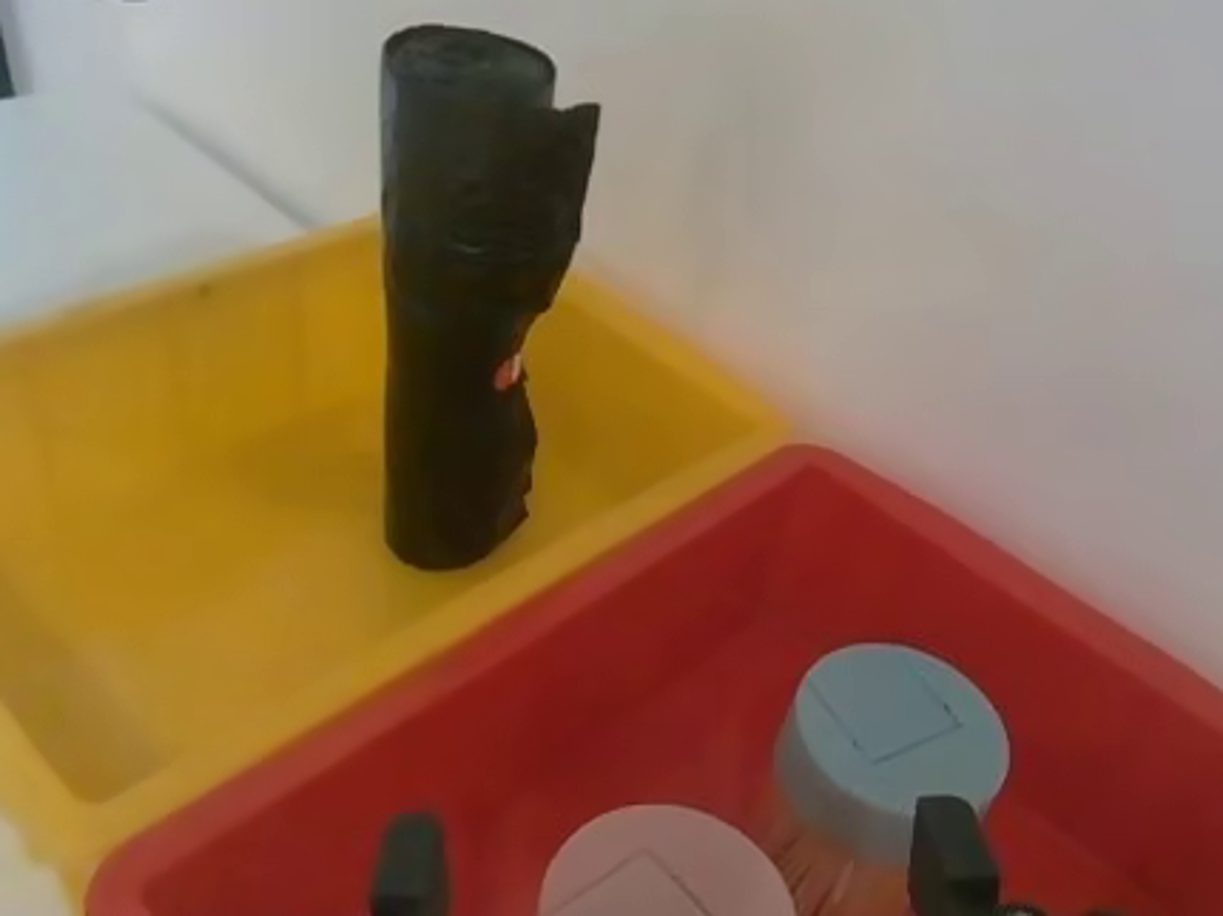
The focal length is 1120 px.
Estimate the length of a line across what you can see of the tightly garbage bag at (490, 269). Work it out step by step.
Physical size ≈ 15.8 cm
Opposite edges: (490, 35), (490, 550)
Size in pixels = 550 - 35 = 515 px
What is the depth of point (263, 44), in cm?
50.7
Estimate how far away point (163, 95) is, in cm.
57.7
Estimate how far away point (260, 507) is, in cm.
39.1
